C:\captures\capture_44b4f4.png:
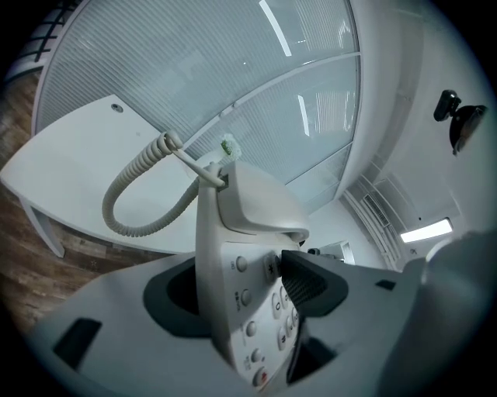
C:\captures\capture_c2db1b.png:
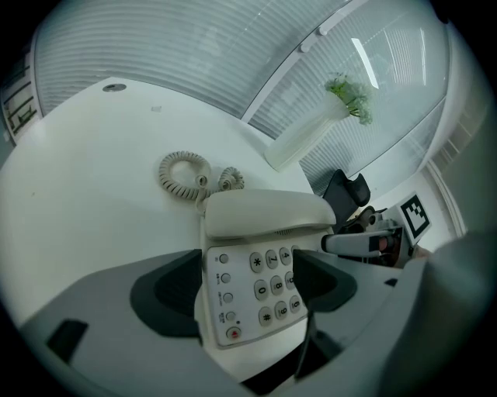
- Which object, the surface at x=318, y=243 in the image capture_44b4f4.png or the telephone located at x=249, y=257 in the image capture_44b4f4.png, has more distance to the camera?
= surface at x=318, y=243 in the image capture_44b4f4.png
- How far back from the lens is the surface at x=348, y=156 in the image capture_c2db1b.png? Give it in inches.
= 25.6
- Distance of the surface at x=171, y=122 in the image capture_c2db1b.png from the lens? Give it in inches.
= 7.1
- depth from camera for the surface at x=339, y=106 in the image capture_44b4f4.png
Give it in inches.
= 28.8
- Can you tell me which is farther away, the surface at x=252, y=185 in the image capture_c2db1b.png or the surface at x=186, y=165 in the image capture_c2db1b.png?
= surface at x=252, y=185 in the image capture_c2db1b.png
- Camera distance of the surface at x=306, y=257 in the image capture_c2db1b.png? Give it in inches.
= 2.7
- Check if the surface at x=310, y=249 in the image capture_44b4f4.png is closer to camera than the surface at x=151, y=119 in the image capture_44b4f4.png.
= Yep
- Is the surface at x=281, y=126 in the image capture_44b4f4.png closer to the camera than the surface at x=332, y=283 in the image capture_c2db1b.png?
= Nope
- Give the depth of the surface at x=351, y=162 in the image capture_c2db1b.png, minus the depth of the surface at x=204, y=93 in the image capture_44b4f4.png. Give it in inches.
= 10.0
